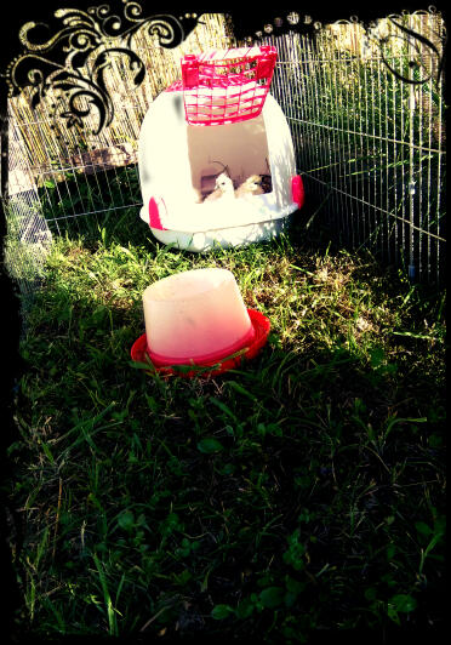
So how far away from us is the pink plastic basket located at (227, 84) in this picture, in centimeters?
~157.2 cm

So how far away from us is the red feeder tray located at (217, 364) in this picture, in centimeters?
~117.8 cm

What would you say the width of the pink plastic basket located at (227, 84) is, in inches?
~8.2 in

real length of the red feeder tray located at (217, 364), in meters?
~0.225 m

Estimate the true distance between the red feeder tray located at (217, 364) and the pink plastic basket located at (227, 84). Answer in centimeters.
~68.6 cm

